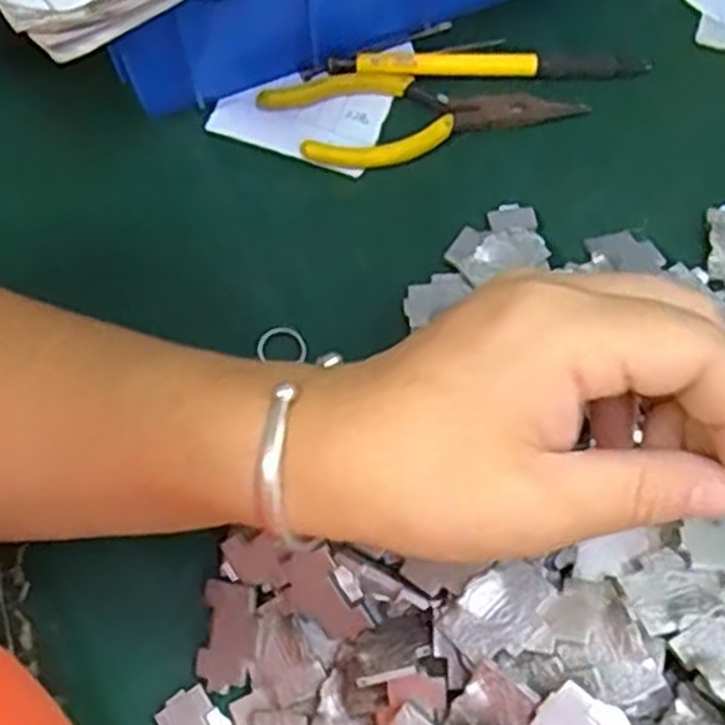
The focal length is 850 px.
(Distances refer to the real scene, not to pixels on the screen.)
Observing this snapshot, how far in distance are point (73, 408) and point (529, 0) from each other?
29.5 centimetres

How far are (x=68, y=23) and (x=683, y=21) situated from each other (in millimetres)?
279

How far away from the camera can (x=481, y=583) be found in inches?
10.54

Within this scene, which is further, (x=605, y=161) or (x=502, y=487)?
(x=605, y=161)

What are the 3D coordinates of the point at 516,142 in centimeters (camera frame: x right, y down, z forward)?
(6.8, -9.7, 38.1)

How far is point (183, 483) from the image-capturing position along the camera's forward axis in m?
0.221

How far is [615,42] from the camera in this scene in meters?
0.399

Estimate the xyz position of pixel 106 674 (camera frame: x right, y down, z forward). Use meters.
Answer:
(-0.094, 0.114, 0.304)

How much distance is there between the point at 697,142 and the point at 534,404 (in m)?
0.245

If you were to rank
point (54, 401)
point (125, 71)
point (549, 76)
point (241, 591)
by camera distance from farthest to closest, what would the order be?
point (549, 76), point (125, 71), point (241, 591), point (54, 401)

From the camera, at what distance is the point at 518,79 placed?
38.7 centimetres

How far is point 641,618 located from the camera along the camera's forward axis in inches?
9.86

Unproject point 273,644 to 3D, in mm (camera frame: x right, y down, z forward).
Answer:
(-32, 100, 296)

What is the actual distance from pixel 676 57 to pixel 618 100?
0.038 metres

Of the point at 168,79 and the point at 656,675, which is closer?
the point at 656,675

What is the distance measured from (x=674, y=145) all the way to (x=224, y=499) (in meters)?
0.272

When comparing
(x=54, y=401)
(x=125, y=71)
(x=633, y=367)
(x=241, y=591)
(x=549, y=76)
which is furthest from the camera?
(x=549, y=76)

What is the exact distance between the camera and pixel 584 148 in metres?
0.382

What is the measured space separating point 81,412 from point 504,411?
114 mm

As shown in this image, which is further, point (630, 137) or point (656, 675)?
point (630, 137)

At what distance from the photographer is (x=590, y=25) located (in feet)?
1.311

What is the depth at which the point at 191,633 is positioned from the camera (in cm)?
30.4

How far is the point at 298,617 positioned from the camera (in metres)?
0.297
